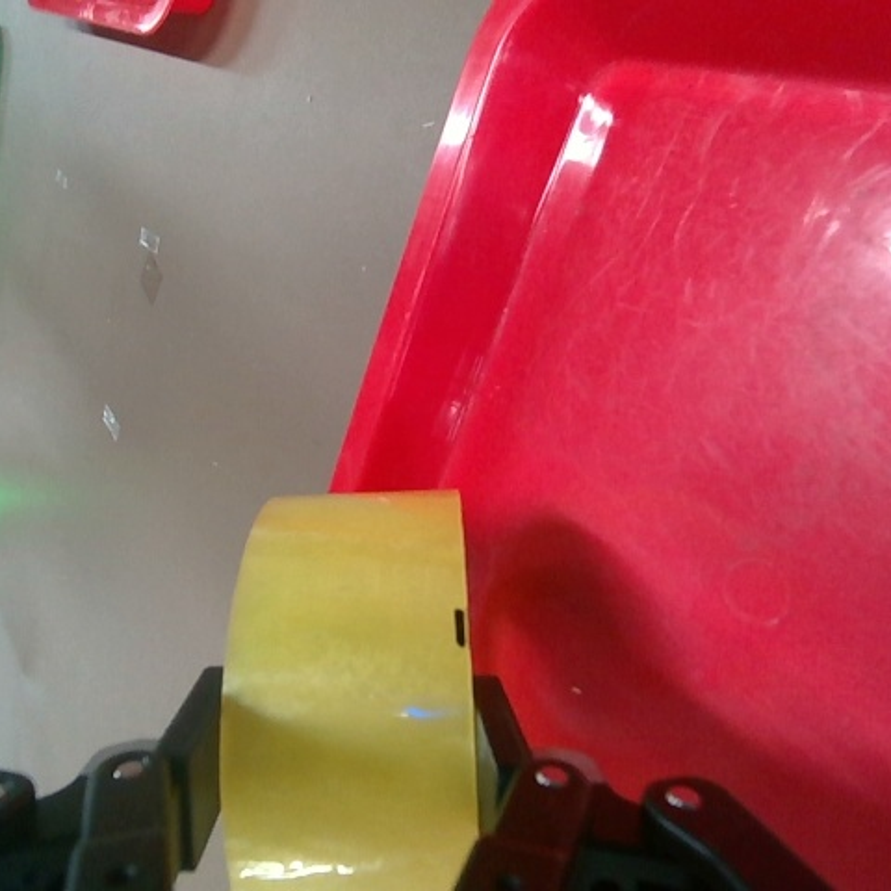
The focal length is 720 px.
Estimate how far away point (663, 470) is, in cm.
19.2
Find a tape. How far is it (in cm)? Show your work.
Location: (349, 710)
Opposite edges: (225, 696), (470, 690)
Size in pixels = sqrt((470 - 225)^2 + (696 - 690)^2) = 245 px
Real size ≈ 4.9 cm
Distance from the camera = focal length * real size / size in pixels = 720 * 4.9 / 245 = 14.4 cm
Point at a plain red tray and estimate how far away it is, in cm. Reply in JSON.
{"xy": [687, 338], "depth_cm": 18.7}
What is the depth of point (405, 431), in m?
0.242
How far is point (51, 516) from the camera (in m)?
0.603
